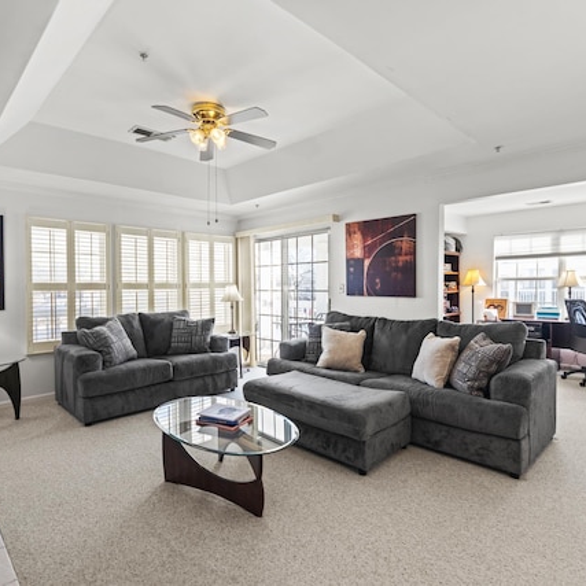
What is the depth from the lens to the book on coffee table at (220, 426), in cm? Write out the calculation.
Edge pixels: (195, 424), (252, 422)
Actual span across the line of sight ≈ 36.2 cm
Apparent span = √((252 - 195)² + (424 - 422)²) = 57 px
Focal length ≈ 410 px
Distance from the camera = focal length · actual span / apparent span = 410 · 36.2 / 57 = 260.4 cm
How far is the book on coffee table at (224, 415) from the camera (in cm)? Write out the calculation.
Edge pixels: (199, 413), (251, 417)
Actual span across the line of sight ≈ 34.2 cm
Apparent span = √((251 - 199)² + (417 - 413)²) = 52 px
Distance from the camera = focal length · actual span / apparent span = 410 · 34.2 / 52 = 269.7 cm
